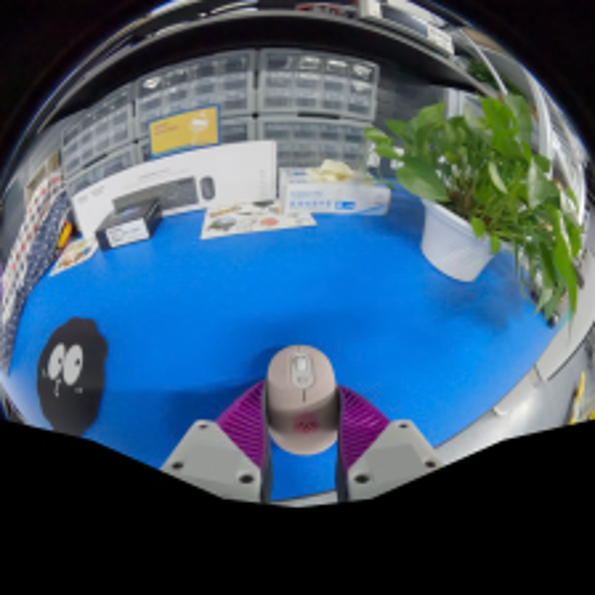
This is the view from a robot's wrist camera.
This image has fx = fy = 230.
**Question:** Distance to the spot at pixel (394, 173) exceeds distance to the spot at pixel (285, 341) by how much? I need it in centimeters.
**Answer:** 45.7 cm.

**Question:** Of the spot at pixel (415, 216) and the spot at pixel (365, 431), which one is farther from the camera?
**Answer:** The spot at pixel (415, 216).

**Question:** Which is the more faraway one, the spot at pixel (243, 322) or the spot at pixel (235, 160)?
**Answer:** The spot at pixel (235, 160).

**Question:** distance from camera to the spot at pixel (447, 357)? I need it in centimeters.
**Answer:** 22.7 cm.

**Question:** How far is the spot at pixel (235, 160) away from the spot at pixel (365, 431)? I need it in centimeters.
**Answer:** 48.6 cm.

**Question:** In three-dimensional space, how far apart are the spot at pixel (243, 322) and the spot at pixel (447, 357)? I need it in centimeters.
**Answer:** 24.5 cm.

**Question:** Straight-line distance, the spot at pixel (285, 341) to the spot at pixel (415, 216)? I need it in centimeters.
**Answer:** 45.6 cm.

